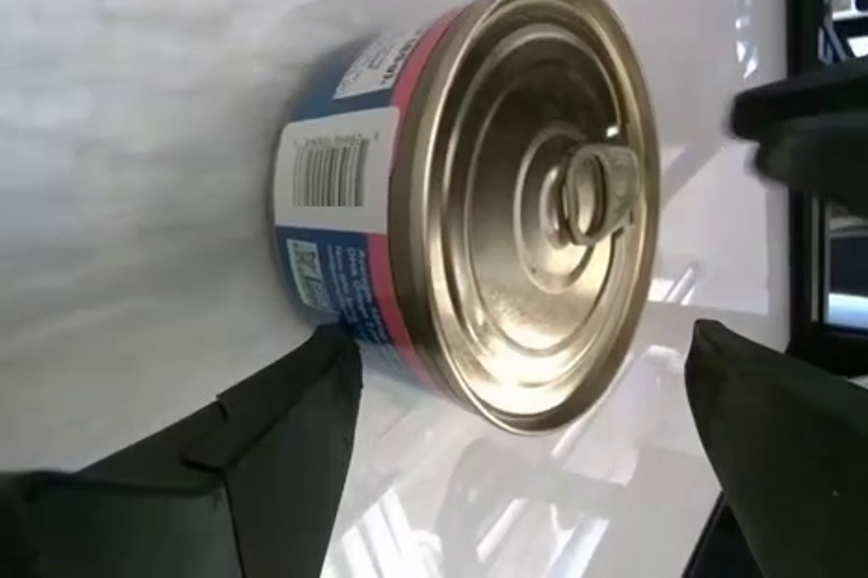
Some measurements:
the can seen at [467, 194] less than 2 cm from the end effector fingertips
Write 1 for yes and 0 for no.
0
